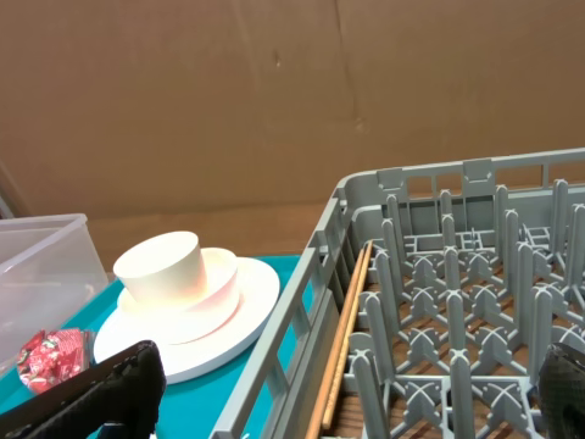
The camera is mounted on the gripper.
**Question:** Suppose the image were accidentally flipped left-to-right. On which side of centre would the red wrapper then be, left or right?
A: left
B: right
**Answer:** B

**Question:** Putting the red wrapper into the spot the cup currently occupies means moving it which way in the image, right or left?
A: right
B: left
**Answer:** A

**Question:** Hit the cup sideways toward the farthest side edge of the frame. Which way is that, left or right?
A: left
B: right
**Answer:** B

